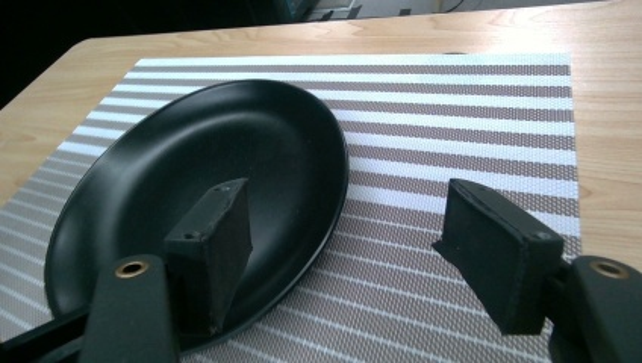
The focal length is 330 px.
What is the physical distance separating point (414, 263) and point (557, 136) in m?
0.121

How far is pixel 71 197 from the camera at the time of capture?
0.241m

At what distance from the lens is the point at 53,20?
1.016m

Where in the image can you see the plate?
(205, 188)

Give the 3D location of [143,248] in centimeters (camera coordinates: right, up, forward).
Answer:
(-12.4, -4.7, 22.9)

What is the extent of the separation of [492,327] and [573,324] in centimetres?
10.4

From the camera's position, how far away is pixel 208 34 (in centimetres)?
40.3

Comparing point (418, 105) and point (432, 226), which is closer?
point (432, 226)

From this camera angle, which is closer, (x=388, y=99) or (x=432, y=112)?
(x=432, y=112)

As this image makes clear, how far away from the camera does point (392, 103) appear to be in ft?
0.832

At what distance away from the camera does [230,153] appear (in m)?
0.259

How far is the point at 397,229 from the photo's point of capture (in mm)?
193

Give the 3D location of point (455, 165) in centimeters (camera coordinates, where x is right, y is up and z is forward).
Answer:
(8.5, 1.0, 20.8)

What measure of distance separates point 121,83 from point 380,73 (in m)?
0.306

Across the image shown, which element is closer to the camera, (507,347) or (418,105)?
(507,347)

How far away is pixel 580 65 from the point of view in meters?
0.227

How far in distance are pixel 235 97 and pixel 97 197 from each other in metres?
0.131

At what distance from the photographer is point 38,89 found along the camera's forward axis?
17.15 inches
